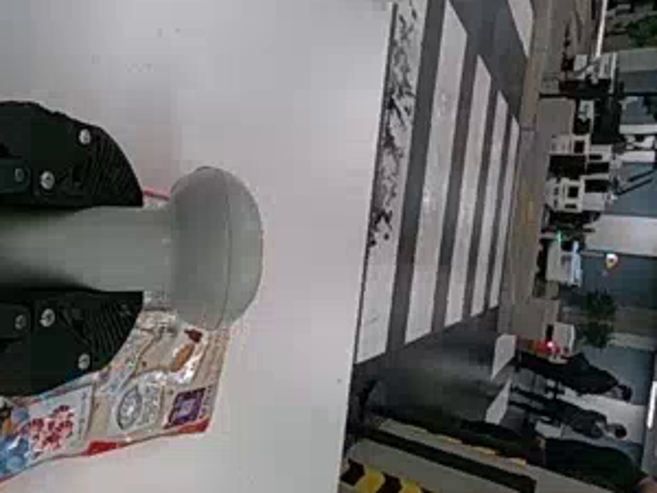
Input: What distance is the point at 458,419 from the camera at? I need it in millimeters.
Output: about 4873 mm
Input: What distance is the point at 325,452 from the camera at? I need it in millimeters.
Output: about 578 mm
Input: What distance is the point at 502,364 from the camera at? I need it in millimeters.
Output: about 7017 mm
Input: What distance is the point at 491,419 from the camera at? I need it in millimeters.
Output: about 6866 mm
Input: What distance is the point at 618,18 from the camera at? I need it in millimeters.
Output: about 11890 mm
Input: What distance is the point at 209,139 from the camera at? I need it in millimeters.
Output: about 353 mm
